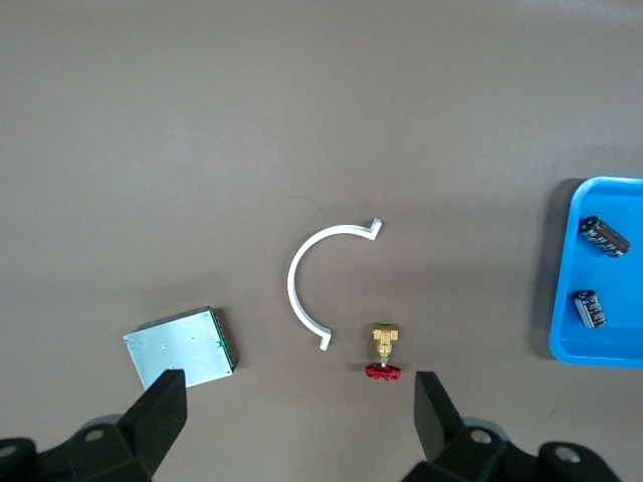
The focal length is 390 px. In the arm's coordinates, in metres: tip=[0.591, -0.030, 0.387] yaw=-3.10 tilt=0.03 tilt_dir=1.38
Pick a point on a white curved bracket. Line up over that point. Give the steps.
White curved bracket: pixel (369, 233)
Going straight down, the gripper lands at: (319, 256)
Gap right in the picture ≈ 0.067 m
Gap up in the picture ≈ 0.033 m
Picture right, in the arm's axes = (cos(yaw), sin(yaw)) = (cos(-3.10), sin(-3.10)) = (-0.999, -0.042)
Picture up, in the arm's axes = (-sin(yaw), cos(yaw)) = (0.042, -0.999)
Move = gap right * picture right + gap up * picture up = 0.067 * (-0.999, -0.042) + 0.033 * (0.042, -0.999) = (-0.066, -0.036) m
Goal = tip + move = (0.591, -0.030) + (-0.066, -0.036) = (0.525, -0.066) m
Distance to move = sqrt((-0.066)^2 + (-0.036)^2) = 0.075 m
Already lined up (within 0.02 m)? 0.075 >= 0.02, so no
